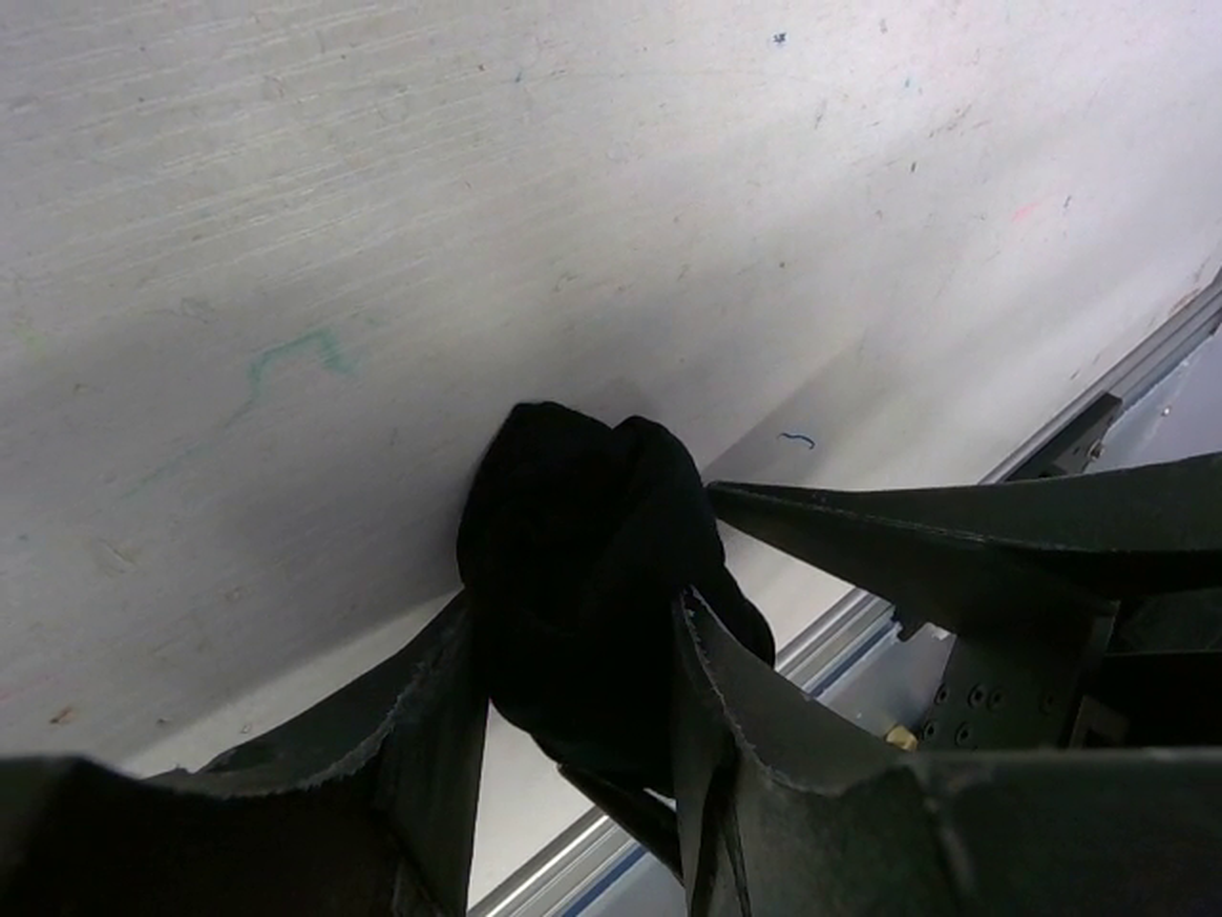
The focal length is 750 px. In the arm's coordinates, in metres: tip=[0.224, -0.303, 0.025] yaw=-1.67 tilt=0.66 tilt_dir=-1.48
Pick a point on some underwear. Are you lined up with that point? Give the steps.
Underwear: pixel (583, 554)
Going straight down, the gripper lands at: (582, 587)
Offset right in the picture ≈ 0.001 m
Offset up in the picture ≈ 0.010 m
Picture right, in the arm's axes = (cos(yaw), sin(yaw)) = (cos(-1.67), sin(-1.67)) = (-0.099, -0.995)
Picture up, in the arm's axes = (-sin(yaw), cos(yaw)) = (0.995, -0.099)
Move = offset right · picture right + offset up · picture up = 0.001 · (-0.099, -0.995) + 0.010 · (0.995, -0.099) = (0.010, -0.002) m
Target = tip + move = (0.224, -0.303) + (0.010, -0.002) = (0.234, -0.305) m
Length of the move = √(0.010² + (-0.002)²) = 0.010 m
Lined up (within 0.02 m)? 0.010 < 0.02, so yes
